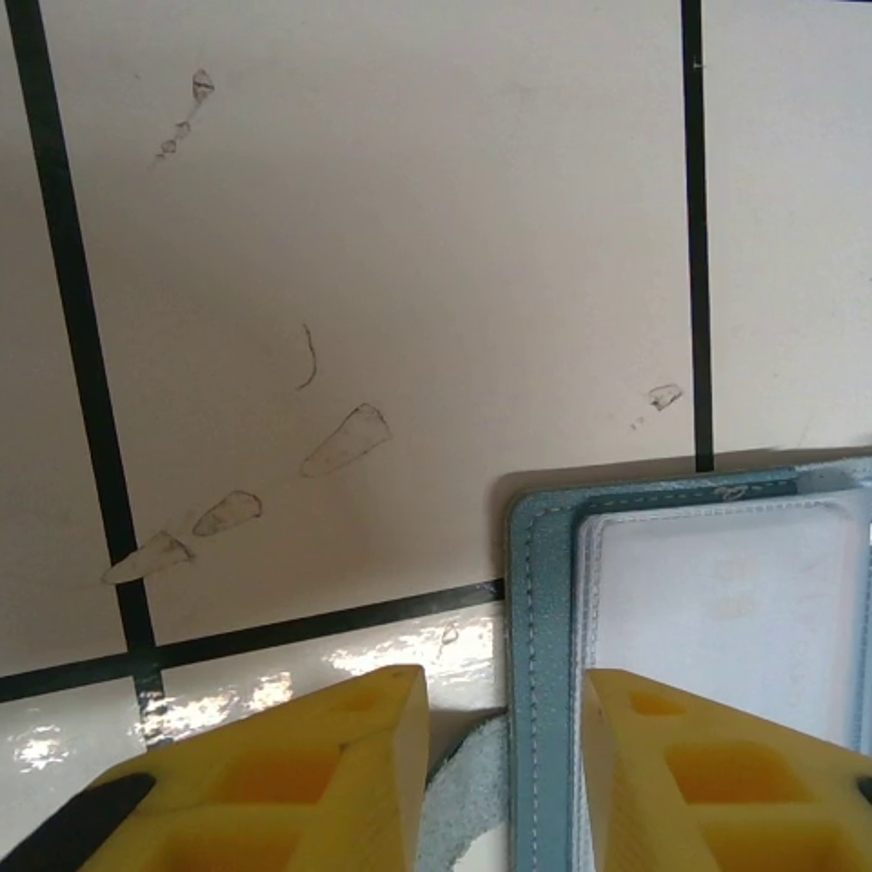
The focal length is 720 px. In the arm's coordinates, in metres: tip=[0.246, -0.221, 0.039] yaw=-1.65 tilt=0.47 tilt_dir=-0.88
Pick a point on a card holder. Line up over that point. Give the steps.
Card holder: pixel (544, 636)
Spot straight below the gripper: (440, 615)
Gap right in the picture ~ 0.017 m
Gap up in the picture ~ -0.005 m
Picture right, in the arm's axes = (cos(yaw), sin(yaw)) = (cos(-1.65), sin(-1.65)) = (-0.079, -0.997)
Picture up, in the arm's axes = (-sin(yaw), cos(yaw)) = (0.997, -0.079)
Move = gap right * picture right + gap up * picture up = 0.017 * (-0.079, -0.997) + (-0.005) * (0.997, -0.079) = (-0.006, -0.017) m
New position = tip + move = (0.246, -0.221) + (-0.006, -0.017) = (0.240, -0.238) m
Length of the move = sqrt((-0.006)**2 + (-0.017)**2) = 0.018 m
Lined up to begin with (within 0.02 m)? 0.018 < 0.02, so yes
